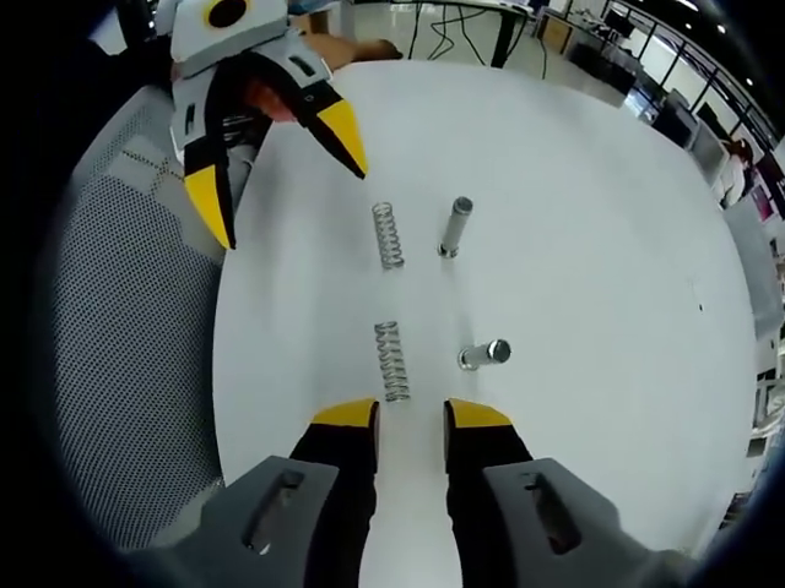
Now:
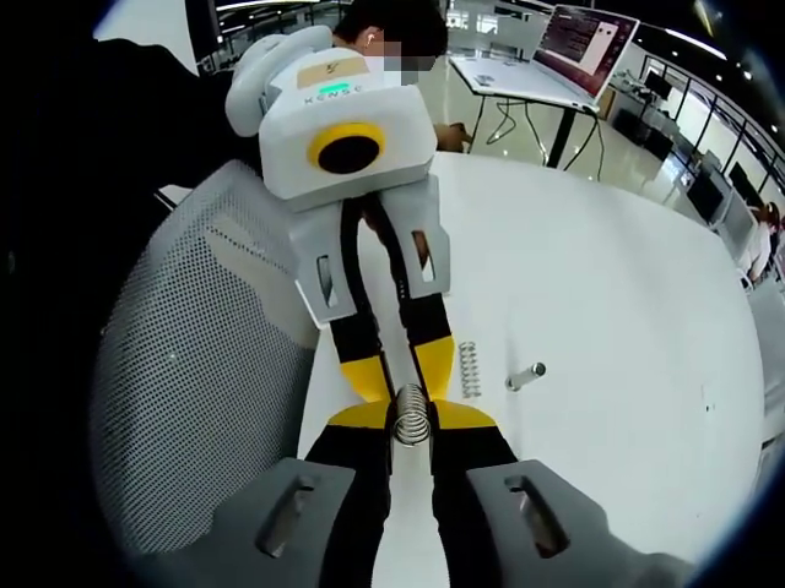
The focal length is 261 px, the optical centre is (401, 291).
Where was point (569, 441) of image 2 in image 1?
[539, 320]
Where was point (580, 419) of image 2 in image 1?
[548, 292]
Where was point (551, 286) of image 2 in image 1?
[485, 152]
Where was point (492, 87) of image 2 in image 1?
out of view
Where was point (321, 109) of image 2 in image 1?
out of view
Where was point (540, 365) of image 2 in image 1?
[464, 197]
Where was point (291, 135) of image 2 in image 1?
moved
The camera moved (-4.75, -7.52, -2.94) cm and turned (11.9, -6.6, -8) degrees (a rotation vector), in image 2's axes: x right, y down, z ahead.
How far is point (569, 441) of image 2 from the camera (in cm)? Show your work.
Same point in image 1: (539, 320)
Lens distortion: too large to triangulate
Depth ≈ 18.4 cm
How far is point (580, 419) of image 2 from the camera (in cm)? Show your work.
Same point in image 1: (548, 292)
Lens distortion: too large to triangulate
Depth ≈ 19.5 cm
